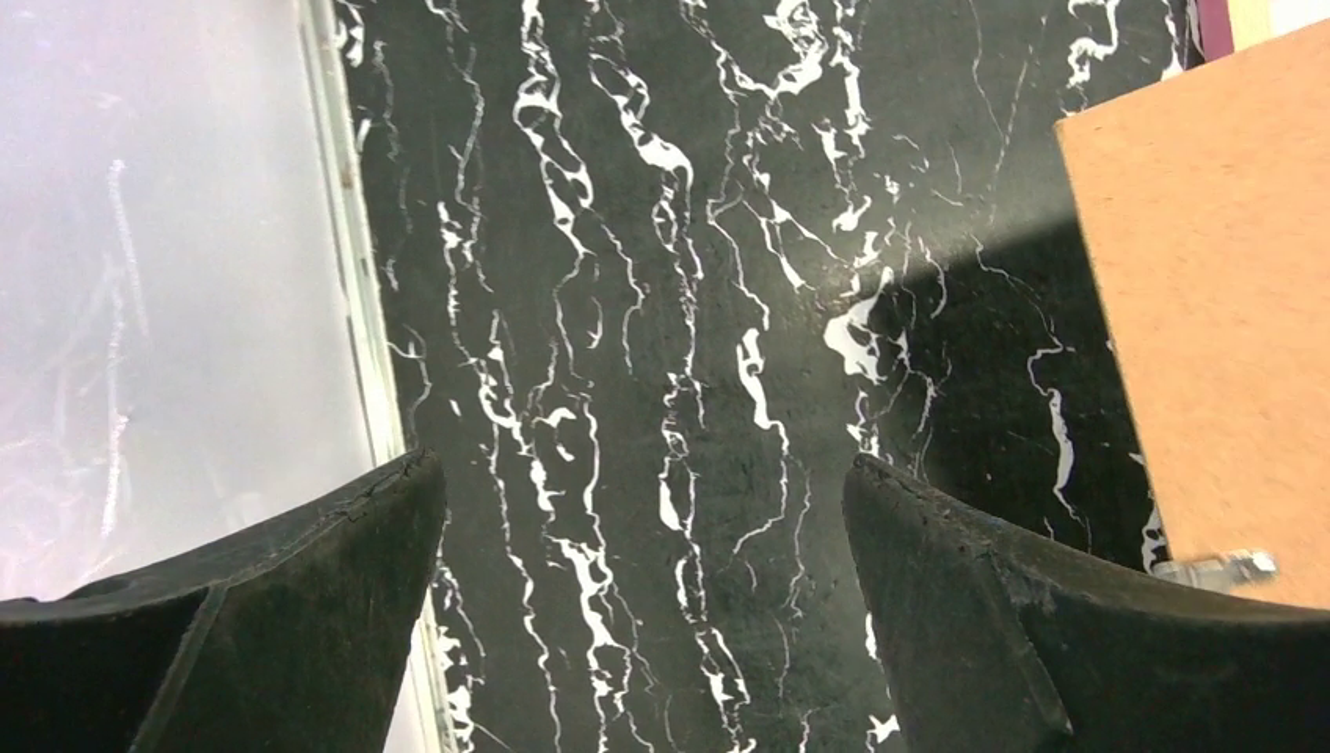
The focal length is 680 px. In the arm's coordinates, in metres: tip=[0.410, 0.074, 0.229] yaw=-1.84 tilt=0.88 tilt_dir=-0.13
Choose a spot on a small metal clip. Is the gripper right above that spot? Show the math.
Small metal clip: pixel (1239, 568)
Where the gripper would land: (716, 411)
Gap right in the picture: about 0.122 m
Gap up in the picture: about -0.020 m
Picture right, in the arm's axes = (cos(yaw), sin(yaw)) = (cos(-1.84), sin(-1.84)) = (-0.266, -0.964)
Picture up, in the arm's axes = (-sin(yaw), cos(yaw)) = (0.964, -0.266)
Move = gap right * picture right + gap up * picture up = 0.122 * (-0.266, -0.964) + (-0.020) * (0.964, -0.266) = (-0.052, -0.112) m
New position = tip + move = (0.410, 0.074) + (-0.052, -0.112) = (0.358, -0.038) m
Distance to move = sqrt((-0.052)^2 + (-0.112)^2) = 0.123 m
Lined up (within 0.02 m)? 0.123 >= 0.02, so no
